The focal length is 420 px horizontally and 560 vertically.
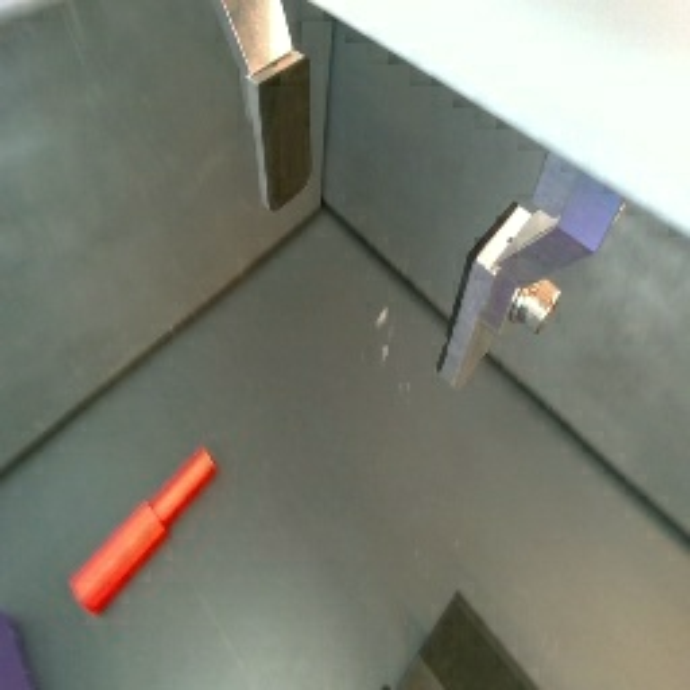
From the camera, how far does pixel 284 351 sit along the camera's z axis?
14.31 inches

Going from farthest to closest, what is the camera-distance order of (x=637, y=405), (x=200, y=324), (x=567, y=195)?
(x=200, y=324)
(x=637, y=405)
(x=567, y=195)

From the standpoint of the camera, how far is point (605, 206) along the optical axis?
0.09 metres

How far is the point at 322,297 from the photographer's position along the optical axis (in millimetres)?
391

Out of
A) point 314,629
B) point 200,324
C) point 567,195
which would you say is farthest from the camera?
point 200,324

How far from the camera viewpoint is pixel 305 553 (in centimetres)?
28.7

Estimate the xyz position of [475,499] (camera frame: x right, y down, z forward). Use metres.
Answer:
(0.100, 0.083, 0.304)

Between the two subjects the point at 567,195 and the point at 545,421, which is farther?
the point at 545,421

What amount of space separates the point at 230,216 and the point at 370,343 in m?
0.15

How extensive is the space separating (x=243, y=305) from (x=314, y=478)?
0.468 ft

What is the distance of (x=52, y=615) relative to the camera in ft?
0.88

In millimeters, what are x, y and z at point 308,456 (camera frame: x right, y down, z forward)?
(-21, 62, 320)

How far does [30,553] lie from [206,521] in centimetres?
11.9

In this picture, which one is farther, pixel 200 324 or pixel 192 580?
pixel 200 324

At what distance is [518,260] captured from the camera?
0.11 meters

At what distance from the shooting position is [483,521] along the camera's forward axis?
29.7 cm

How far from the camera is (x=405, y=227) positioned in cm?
39.9

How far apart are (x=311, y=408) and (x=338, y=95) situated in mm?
251

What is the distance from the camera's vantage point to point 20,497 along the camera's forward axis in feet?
1.00

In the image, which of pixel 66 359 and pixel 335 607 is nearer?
pixel 335 607

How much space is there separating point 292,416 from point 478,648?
6.89 inches

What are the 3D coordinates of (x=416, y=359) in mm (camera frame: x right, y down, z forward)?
(68, 8, 359)

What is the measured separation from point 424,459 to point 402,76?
26.7 cm
